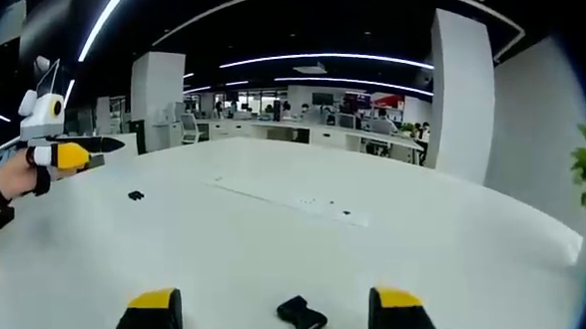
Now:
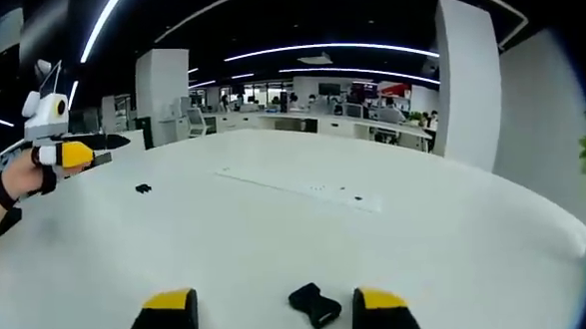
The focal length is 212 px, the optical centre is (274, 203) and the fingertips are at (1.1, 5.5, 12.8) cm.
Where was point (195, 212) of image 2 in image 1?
[186, 222]
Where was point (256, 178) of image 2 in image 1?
[246, 190]
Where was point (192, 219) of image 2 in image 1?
[182, 228]
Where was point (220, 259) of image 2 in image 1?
[208, 267]
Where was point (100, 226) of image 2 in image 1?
[93, 231]
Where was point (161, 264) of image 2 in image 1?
[151, 270]
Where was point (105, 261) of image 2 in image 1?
[97, 265]
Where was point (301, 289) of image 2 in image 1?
[289, 301]
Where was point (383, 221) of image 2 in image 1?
[371, 236]
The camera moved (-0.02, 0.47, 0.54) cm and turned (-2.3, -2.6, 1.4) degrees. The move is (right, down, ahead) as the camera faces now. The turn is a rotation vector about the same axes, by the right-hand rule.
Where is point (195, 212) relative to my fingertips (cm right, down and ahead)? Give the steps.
Same point in image 1: (186, 222)
Lens distortion: small
With the camera's turn undone = (186, 222) rotated by (2.3, 2.6, -1.4) degrees = (198, 215)
Disparity in x = 198 - 195 = 3 px, too small to triangulate
Estimated depth ~ 23.1 cm
Right of the camera ~ -9.1 cm
Down from the camera ~ 1.1 cm
From the fingertips = (right, down, depth) - fingertips = (-9.1, 1.1, 23.1) - (1.1, 5.5, 12.8) = (-10.2, -4.4, 10.3) cm
Between the fingers? no
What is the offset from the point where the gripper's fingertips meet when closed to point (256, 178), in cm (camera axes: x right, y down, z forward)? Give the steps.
Same point in image 1: (246, 190)
Lens distortion: small
With the camera's turn undone = (246, 190) rotated by (2.3, 2.6, -1.4) degrees = (255, 182)
Disparity in y = 182 - 178 = 4 px, too small to triangulate
Estimated depth ~ 32.9 cm
Right of the camera = (x - centre x) * depth / focal length = (256 - 274) * 32.9 / 212 = -2.8 cm
Down from the camera = (y - centre y) * depth / focal length = (178 - 203) * 32.9 / 212 = -3.9 cm
From the fingertips = (right, down, depth) - fingertips = (-2.8, -3.9, 32.9) - (1.1, 5.5, 12.8) = (-3.9, -9.4, 20.1) cm
Between the fingers? no
